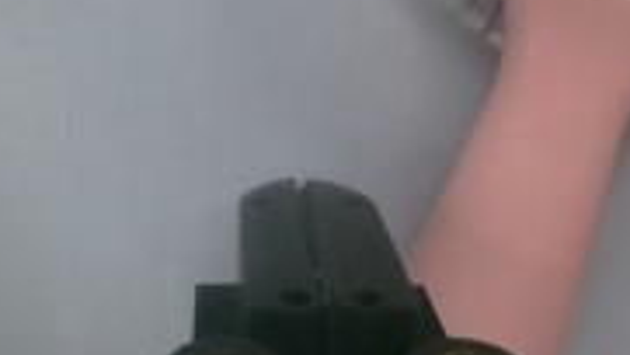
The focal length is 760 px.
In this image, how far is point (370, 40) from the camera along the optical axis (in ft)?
0.467

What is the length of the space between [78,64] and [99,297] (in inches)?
1.75

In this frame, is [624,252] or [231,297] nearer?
[231,297]

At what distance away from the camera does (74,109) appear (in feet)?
0.452

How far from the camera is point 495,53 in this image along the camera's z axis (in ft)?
0.466

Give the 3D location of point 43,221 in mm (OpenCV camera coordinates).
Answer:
(-49, 8, 132)

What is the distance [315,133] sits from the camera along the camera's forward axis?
138mm

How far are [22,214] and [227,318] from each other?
0.211 ft

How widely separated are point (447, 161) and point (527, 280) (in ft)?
0.150

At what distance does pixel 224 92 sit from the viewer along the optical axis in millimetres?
139

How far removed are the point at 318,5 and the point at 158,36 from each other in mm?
31

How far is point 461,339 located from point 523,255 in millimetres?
22

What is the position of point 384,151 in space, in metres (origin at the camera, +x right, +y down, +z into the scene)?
(0.012, -0.005, 0.137)

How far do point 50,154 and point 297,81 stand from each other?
0.048 meters

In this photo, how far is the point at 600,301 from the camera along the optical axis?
0.132 meters

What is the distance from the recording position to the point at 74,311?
129mm

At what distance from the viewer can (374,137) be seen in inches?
5.43

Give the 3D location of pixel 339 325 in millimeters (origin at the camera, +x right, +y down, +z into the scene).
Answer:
(2, 15, 78)

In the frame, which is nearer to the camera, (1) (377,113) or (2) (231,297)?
(2) (231,297)

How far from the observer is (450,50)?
0.142m

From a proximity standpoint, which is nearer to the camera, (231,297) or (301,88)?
(231,297)
